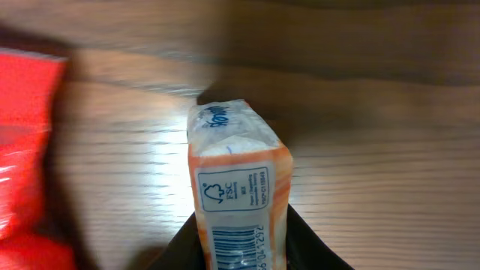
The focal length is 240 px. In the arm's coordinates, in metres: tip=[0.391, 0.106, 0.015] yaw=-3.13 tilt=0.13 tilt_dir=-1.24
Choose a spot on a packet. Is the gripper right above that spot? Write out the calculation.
Packet: pixel (241, 164)
Going straight down, the gripper lands at: (239, 188)
Gap right in the image ~ 0.001 m
Gap up in the image ~ 0.036 m
Image right, in the arm's axes = (cos(yaw), sin(yaw)) = (cos(-3.13), sin(-3.13)) = (-1.000, -0.012)
Image up, in the arm's axes = (-sin(yaw), cos(yaw)) = (0.012, -1.000)
Move = gap right * image right + gap up * image up = 0.001 * (-1.000, -0.012) + 0.036 * (0.012, -1.000) = (-0.001, -0.036) m
Goal = tip + move = (0.391, 0.106) + (-0.001, -0.036) = (0.390, 0.070) m
Length of the move = sqrt((-0.001)**2 + (-0.036)**2) = 0.036 m
Lined up (within 0.02 m)? 0.036 >= 0.02, so no
